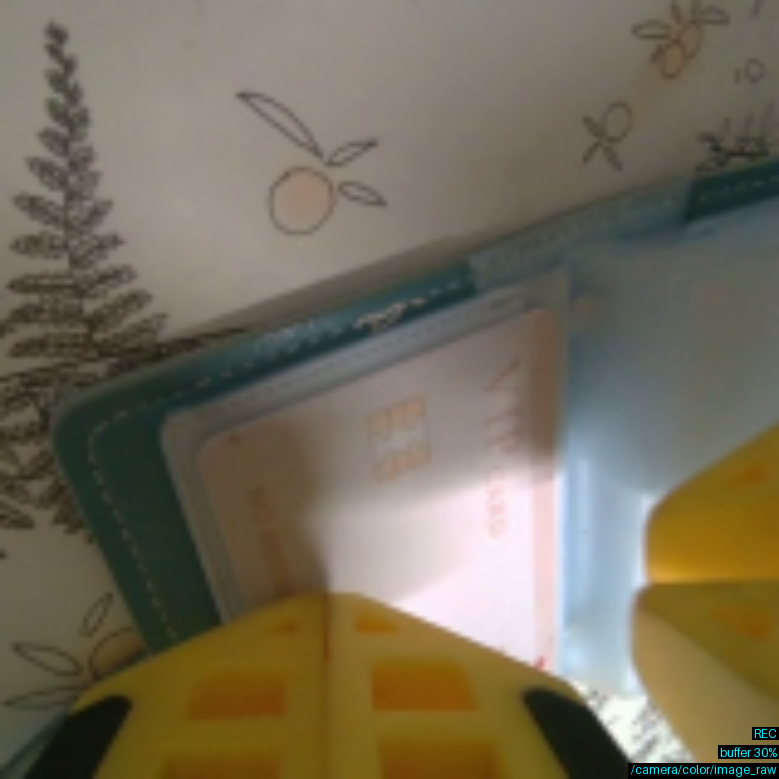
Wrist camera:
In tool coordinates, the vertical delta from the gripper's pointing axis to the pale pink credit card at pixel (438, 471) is 0.020 m up.
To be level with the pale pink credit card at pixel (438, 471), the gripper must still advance 0.009 m.
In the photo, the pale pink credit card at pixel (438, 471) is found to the right of the gripper.
